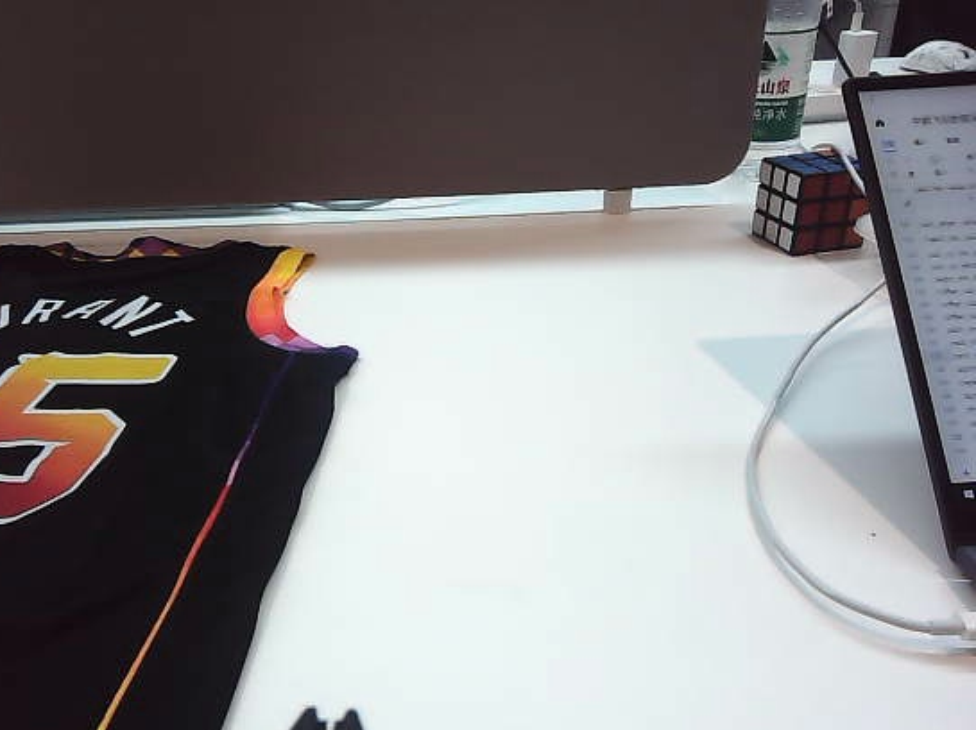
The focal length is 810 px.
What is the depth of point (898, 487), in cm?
36.1
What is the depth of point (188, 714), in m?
0.274
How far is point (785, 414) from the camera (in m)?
0.420
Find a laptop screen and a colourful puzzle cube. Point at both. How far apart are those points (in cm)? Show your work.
Laptop screen: at (932, 269), depth ~ 32.3 cm
Colourful puzzle cube: at (808, 201), depth ~ 58.5 cm
Difference in the image plane ~ 12.6 cm
Depth difference = 58.5 - 32.3 = 26.2 cm
Straight-line distance = sqrt(difference in the image plane**2 + depth difference**2) = sqrt(12.6**2 + 26.2**2) = 29.1 cm
